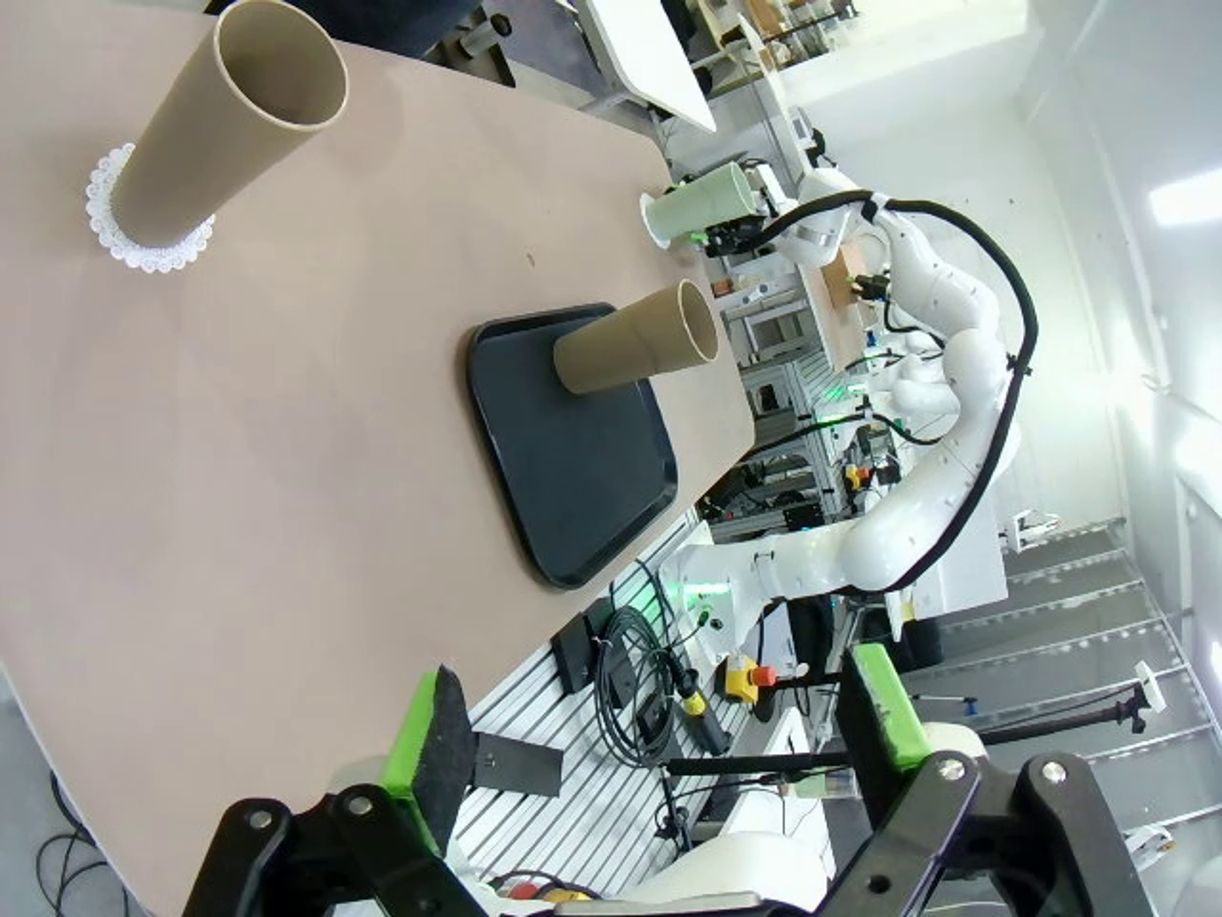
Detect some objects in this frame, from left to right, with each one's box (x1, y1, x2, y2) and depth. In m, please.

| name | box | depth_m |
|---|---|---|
| white paper doily | [86, 143, 216, 273] | 0.326 |
| brown cardboard cup | [111, 0, 348, 246] | 0.318 |
| black tray | [468, 304, 678, 588] | 0.723 |
| brown cardboard cup | [554, 279, 720, 394] | 0.640 |
| white table | [577, 0, 716, 132] | 1.294 |
| light green cup | [642, 162, 756, 248] | 1.004 |
| white table | [722, 707, 836, 881] | 1.102 |

